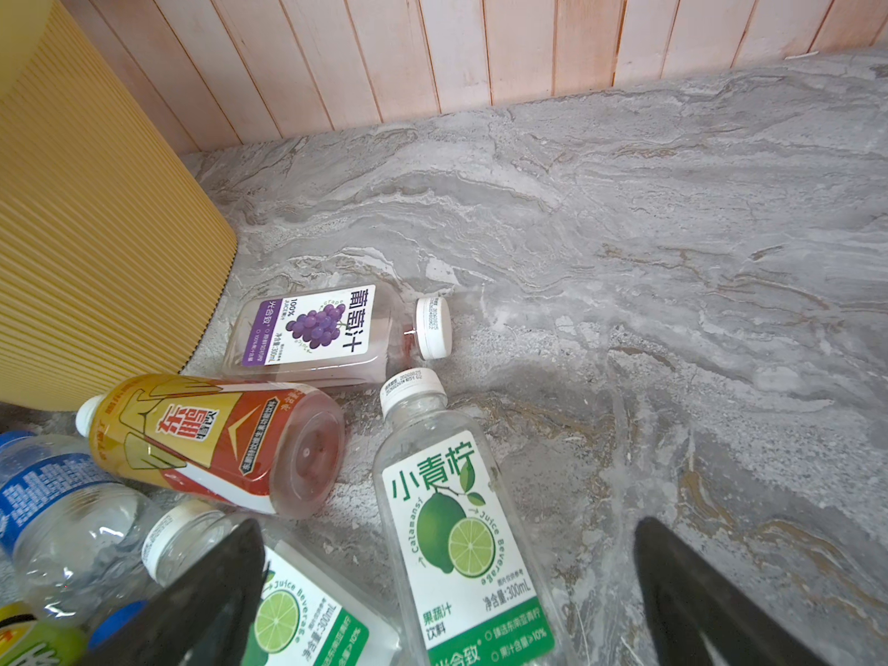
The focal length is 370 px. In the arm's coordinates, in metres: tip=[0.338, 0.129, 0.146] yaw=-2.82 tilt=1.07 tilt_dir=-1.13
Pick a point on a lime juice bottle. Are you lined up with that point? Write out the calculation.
Lime juice bottle: pixel (479, 609)
Spot straight below the gripper: (488, 561)
Gap right in the picture ≈ -0.006 m
Gap up in the picture ≈ -0.017 m
Picture right, in the arm's axes = (cos(yaw), sin(yaw)) = (cos(-2.82), sin(-2.82)) = (-0.949, -0.316)
Picture up, in the arm's axes = (-sin(yaw), cos(yaw)) = (0.316, -0.949)
Move = gap right × picture right + gap up × picture up = -0.006 × (-0.949, -0.316) + (-0.017) × (0.316, -0.949) = (0.000, 0.018) m
Target = tip + move = (0.338, 0.129) + (0.000, 0.018) = (0.338, 0.147) m
Length of the move = √(0.000² + 0.018²) = 0.018 m
Lined up (within 0.02 m)? 0.018 < 0.02, so yes
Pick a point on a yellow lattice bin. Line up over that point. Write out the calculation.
Yellow lattice bin: pixel (90, 243)
Spot straight below the gripper: (488, 561)
Gap right in the picture ≈ -0.241 m
Gap up in the picture ≈ 0.171 m
Picture right, in the arm's axes = (cos(yaw), sin(yaw)) = (cos(-2.82), sin(-2.82)) = (-0.949, -0.316)
Picture up, in the arm's axes = (-sin(yaw), cos(yaw)) = (0.316, -0.949)
Move = gap right × picture right + gap up × picture up = -0.241 × (-0.949, -0.316) + 0.171 × (0.316, -0.949) = (0.283, -0.086) m
Target = tip + move = (0.338, 0.129) + (0.283, -0.086) = (0.621, 0.043) m
Length of the move = √(0.283² + (-0.086)²) = 0.296 m
Lined up before moving (within 0.02 m)? 0.296 ≥ 0.02, so no
